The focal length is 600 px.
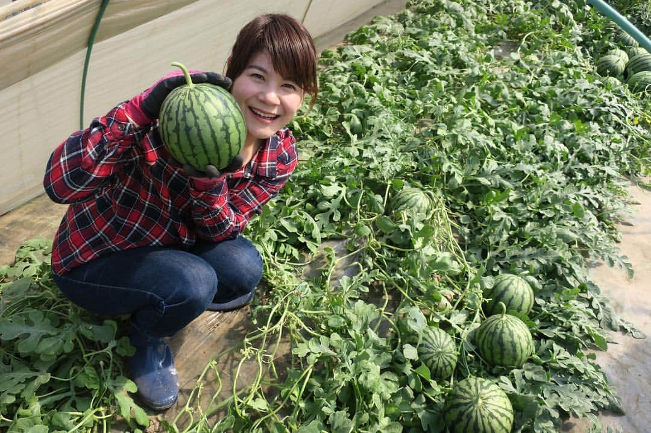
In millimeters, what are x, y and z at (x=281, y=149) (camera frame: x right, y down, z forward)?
(-198, -301, 2670)

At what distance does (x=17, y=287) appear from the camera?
260 centimetres

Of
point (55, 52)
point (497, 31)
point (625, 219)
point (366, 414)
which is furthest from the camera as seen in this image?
point (497, 31)

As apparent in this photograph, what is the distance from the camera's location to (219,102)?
1963 mm

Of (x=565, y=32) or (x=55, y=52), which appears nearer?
(x=55, y=52)

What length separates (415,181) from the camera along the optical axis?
3561 mm

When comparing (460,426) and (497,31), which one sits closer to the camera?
(460,426)

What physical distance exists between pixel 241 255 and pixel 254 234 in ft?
1.72

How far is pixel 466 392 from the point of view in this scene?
246cm

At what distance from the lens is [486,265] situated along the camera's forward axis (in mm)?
3211

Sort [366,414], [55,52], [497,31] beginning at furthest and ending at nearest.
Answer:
[497,31] → [55,52] → [366,414]

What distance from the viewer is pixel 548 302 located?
3.07m

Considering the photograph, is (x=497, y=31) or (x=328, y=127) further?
(x=497, y=31)

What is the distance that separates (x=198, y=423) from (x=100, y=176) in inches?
39.4

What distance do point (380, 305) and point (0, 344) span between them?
171cm

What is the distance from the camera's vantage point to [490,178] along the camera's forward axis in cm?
360

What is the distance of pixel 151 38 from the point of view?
10.6ft

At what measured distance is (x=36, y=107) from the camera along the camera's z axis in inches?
114

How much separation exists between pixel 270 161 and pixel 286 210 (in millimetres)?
649

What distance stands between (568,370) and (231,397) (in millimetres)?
1521

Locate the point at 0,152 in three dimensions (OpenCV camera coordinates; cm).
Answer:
(-154, -30, 283)

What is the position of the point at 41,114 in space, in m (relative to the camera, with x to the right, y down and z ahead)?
(-1.41, -0.51, 2.96)

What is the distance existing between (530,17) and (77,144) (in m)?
5.03
